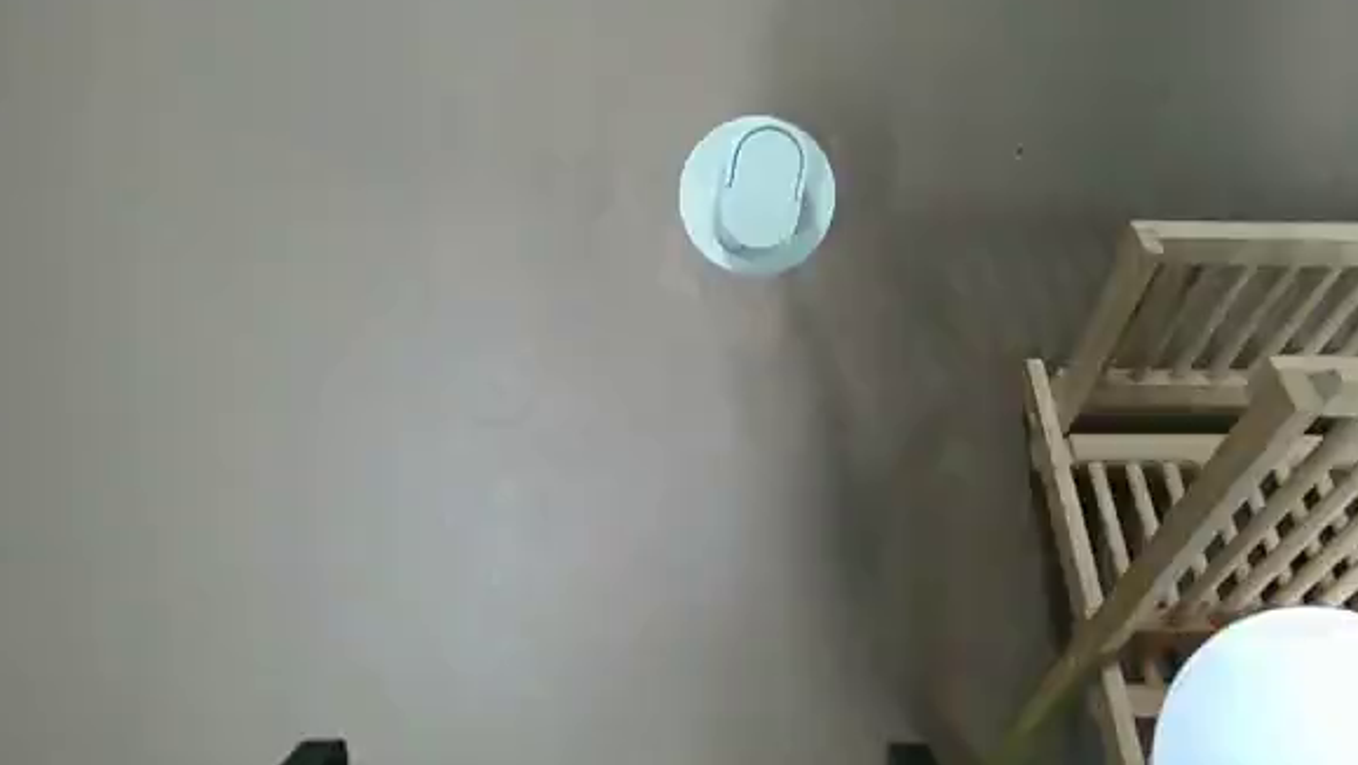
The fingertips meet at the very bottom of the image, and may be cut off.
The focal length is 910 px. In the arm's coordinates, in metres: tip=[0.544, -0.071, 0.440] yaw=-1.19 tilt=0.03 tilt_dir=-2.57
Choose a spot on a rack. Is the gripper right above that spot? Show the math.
Rack: pixel (1230, 498)
Spot straight below the gripper: (665, 438)
Error right in the image ≈ 0.221 m
Error up in the image ≈ 0.008 m (as if seen from straight overhead; perspective puts the point's pixel below the landing spot)
Image right, in the arm's axes = (cos(yaw), sin(yaw)) = (cos(-1.19), sin(-1.19)) = (0.372, -0.928)
Image up, in the arm's axes = (-sin(yaw), cos(yaw)) = (0.928, 0.372)
Move = error right × image right + error up × image up = 0.221 × (0.372, -0.928) + 0.008 × (0.928, 0.372) = (0.090, -0.202) m
New position = tip + move = (0.544, -0.071) + (0.090, -0.202) = (0.634, -0.273) m
Length of the move = √(0.090² + (-0.202)²) = 0.221 m
Lined up (within 0.02 m)? 0.221 ≥ 0.02, so no
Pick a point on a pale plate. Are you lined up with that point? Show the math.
Pale plate: pixel (1300, 756)
Spot straight below the gripper: (665, 438)
Error right in the image ≈ 0.307 m
Error up in the image ≈ -0.132 m
Image right, in the arm's axes = (cos(yaw), sin(yaw)) = (cos(-1.19), sin(-1.19)) = (0.372, -0.928)
Image up, in the arm's axes = (-sin(yaw), cos(yaw)) = (0.928, 0.372)
Move = error right × image right + error up × image up = 0.307 × (0.372, -0.928) + (-0.132) × (0.928, 0.372) = (-0.008, -0.334) m
New position = tip + move = (0.544, -0.071) + (-0.008, -0.334) = (0.536, -0.405) m
Length of the move = √((-0.008)² + (-0.334)²) = 0.334 m
Lined up (within 0.02 m)? 0.334 ≥ 0.02, so no
